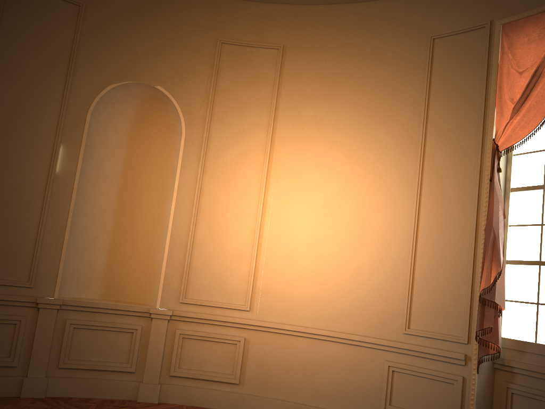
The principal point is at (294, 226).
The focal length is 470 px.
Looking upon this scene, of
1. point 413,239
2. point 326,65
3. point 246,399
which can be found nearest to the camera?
point 413,239

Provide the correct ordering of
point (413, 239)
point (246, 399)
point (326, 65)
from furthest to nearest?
point (326, 65) > point (246, 399) > point (413, 239)

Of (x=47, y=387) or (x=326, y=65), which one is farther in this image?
(x=326, y=65)

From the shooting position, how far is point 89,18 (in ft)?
15.4

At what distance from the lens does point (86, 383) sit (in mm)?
4443

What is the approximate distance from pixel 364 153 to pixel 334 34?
137 centimetres

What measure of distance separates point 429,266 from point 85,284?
3428 mm

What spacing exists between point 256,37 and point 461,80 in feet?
7.25

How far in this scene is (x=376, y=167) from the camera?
4572mm

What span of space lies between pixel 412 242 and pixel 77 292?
3.35 metres

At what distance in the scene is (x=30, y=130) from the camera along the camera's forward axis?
4.40 metres

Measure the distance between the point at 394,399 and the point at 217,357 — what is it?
5.69 feet

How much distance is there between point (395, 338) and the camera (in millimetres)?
4218

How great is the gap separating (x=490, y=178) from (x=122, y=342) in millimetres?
3693

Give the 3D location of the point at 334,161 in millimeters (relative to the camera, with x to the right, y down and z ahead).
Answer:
(404, -656, 4747)

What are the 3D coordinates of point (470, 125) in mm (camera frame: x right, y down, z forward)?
(1549, -885, 4144)

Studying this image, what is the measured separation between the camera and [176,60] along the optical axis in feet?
16.3

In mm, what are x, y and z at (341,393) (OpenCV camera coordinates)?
(440, 1541, 4360)

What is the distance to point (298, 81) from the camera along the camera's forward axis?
4.97 meters

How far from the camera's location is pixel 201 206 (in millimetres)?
4848

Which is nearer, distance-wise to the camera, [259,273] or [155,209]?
[259,273]

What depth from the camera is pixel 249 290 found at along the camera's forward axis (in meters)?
4.71
